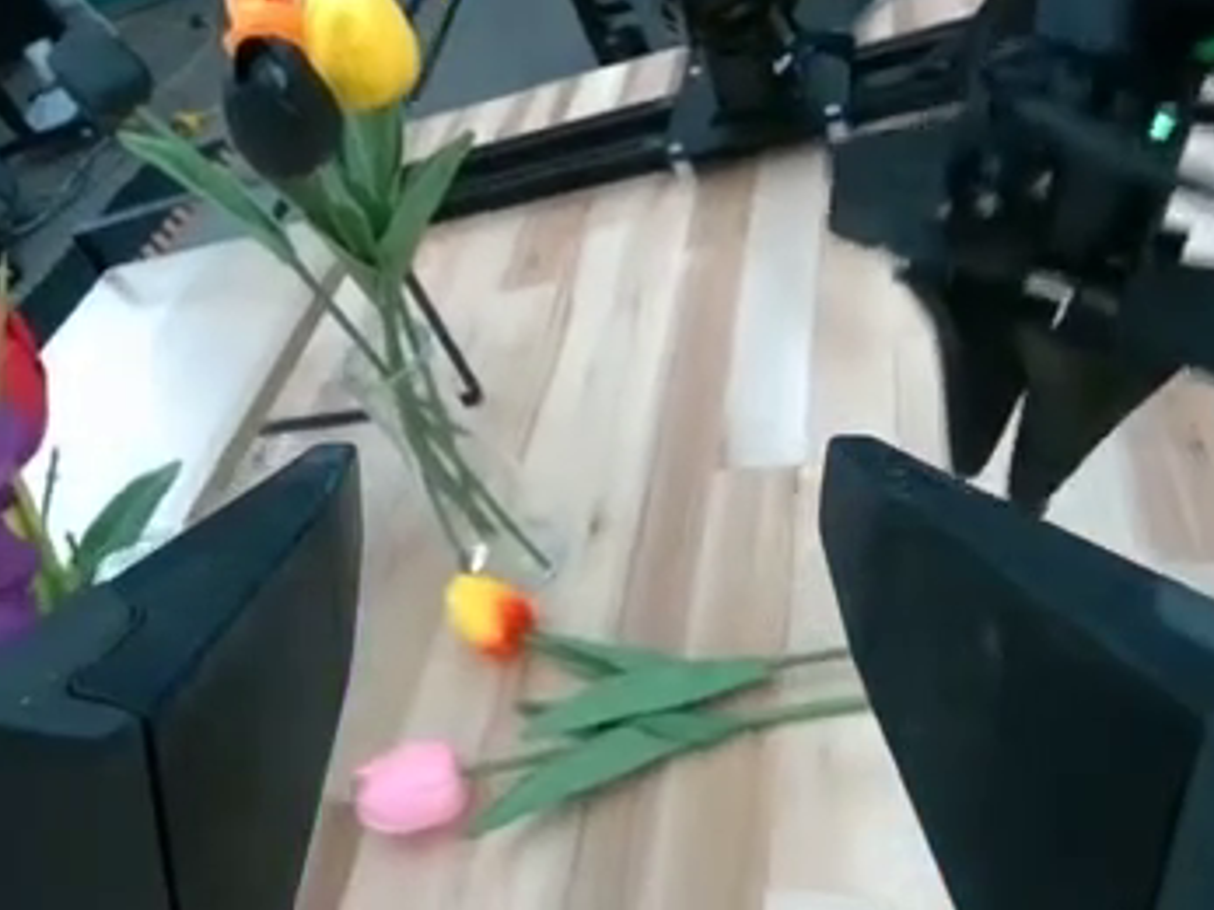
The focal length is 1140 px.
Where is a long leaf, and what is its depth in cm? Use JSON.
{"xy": [666, 687], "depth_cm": 47.0}
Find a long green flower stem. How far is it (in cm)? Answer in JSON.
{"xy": [750, 722], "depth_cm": 44.5}
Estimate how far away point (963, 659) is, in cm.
8.1
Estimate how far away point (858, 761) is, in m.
0.416
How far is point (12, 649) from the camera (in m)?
0.066
